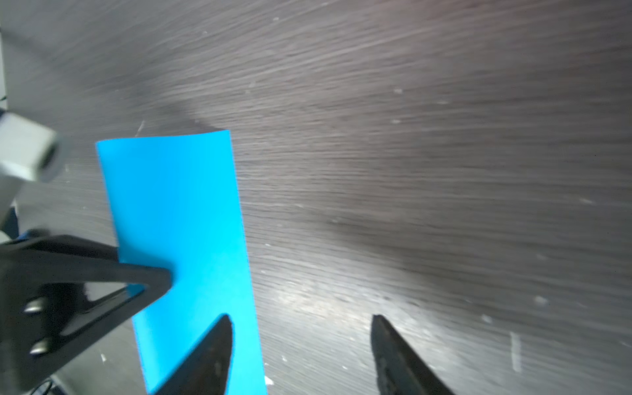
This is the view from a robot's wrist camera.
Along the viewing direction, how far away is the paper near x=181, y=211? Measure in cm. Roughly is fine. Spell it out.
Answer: Sixteen centimetres
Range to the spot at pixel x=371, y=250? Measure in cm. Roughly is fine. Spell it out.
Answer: Twelve centimetres
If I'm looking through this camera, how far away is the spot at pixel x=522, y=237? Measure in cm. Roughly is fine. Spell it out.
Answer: Nine centimetres
